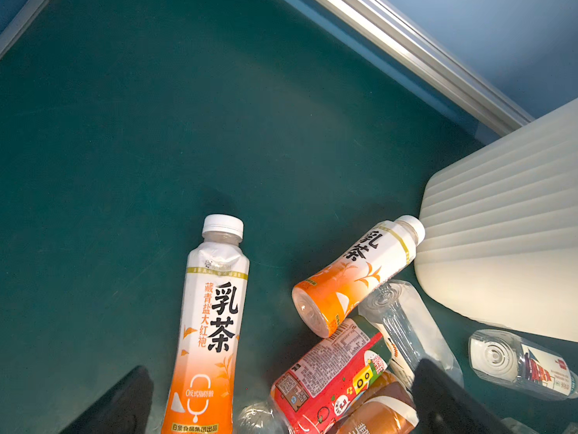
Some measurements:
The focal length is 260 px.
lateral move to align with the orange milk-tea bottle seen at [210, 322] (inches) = left by 2
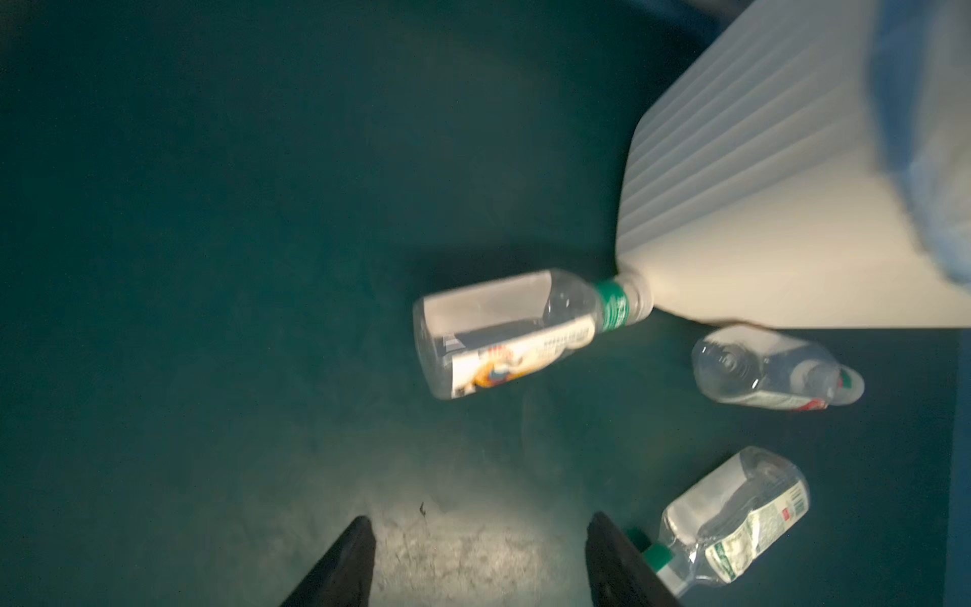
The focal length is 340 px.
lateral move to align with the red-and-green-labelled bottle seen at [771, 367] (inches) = right by 10
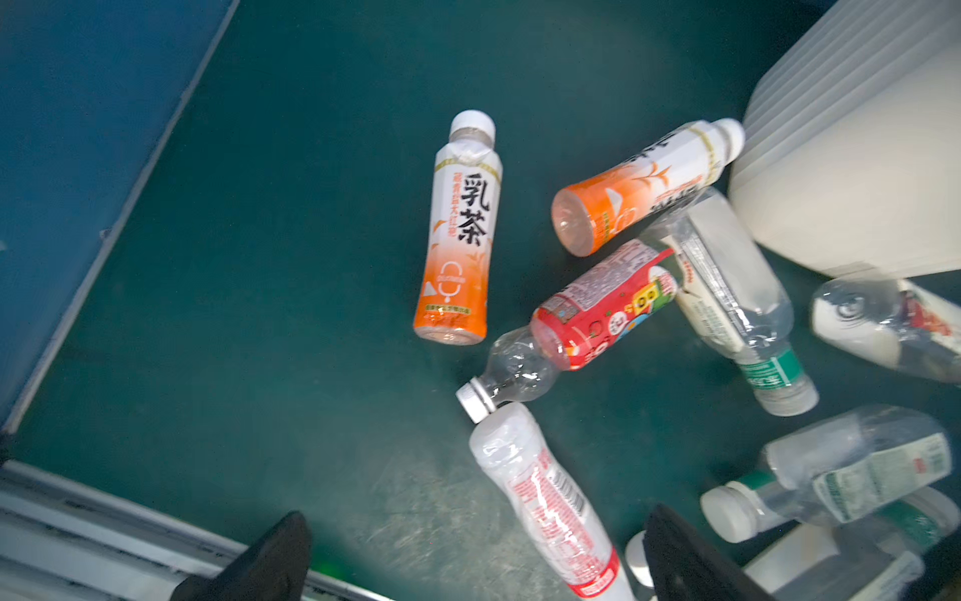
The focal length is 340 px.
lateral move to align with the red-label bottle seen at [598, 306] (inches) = right by 4
